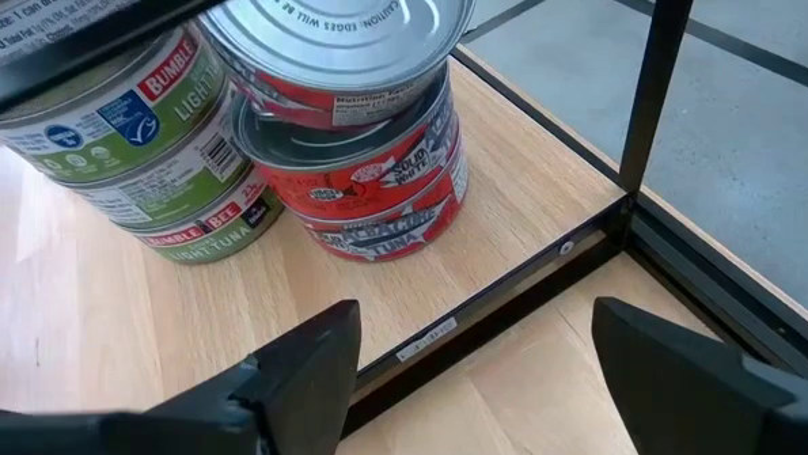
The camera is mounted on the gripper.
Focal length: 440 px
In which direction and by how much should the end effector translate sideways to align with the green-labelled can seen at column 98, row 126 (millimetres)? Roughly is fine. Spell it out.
Left by one hundred thirty-six millimetres.
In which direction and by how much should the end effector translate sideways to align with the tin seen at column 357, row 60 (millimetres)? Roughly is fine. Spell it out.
Left by thirty-three millimetres.
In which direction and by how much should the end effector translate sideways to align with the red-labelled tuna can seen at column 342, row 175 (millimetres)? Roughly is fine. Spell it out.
Left by forty-two millimetres.
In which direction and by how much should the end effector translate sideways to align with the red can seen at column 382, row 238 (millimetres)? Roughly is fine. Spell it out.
Left by thirty-one millimetres.
